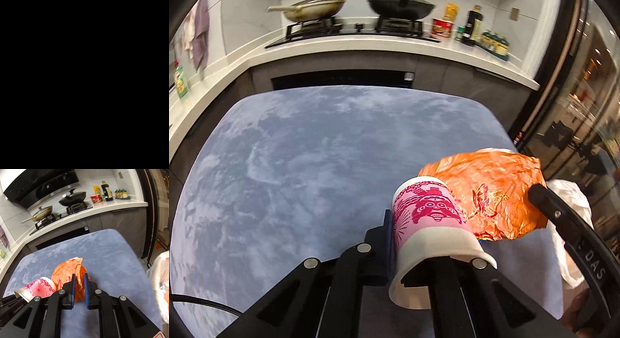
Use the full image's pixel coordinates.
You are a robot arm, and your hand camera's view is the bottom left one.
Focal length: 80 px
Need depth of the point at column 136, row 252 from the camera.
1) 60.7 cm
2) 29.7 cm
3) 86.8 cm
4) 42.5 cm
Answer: 3
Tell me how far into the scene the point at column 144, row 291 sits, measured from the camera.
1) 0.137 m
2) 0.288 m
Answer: 1
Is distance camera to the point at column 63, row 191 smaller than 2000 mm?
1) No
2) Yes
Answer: 2
